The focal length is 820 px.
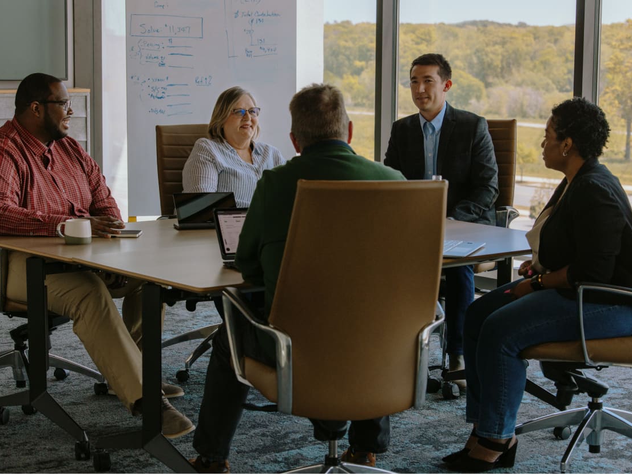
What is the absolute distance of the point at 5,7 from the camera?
5522mm

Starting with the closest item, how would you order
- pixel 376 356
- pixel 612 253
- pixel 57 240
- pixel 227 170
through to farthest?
pixel 376 356
pixel 612 253
pixel 57 240
pixel 227 170

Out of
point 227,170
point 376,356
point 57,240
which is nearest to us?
point 376,356

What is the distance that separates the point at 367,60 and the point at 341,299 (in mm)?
4428

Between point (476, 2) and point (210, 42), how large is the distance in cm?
173

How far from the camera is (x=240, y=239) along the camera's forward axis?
6.94 ft

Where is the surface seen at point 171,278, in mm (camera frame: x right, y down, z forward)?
(-397, 113, 2257)

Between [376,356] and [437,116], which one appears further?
[437,116]

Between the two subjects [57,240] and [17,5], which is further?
[17,5]

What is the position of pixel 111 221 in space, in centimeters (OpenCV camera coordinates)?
(-74, -6, 298)

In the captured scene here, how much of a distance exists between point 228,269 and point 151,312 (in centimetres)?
25

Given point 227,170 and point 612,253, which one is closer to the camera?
point 612,253

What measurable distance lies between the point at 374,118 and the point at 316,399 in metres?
4.26

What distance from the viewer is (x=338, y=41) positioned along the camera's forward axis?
20.6 ft

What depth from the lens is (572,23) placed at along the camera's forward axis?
4.80 m

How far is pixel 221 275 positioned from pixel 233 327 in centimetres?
20

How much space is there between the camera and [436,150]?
13.2 ft

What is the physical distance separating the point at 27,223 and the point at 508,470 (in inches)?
71.9

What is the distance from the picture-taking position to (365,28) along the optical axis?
236 inches

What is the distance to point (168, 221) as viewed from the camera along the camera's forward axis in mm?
3504

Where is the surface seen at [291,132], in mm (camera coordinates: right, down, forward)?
(-63, -274, 2168)

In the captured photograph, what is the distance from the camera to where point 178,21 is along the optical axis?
5.28 metres

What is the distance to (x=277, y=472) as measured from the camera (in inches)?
101
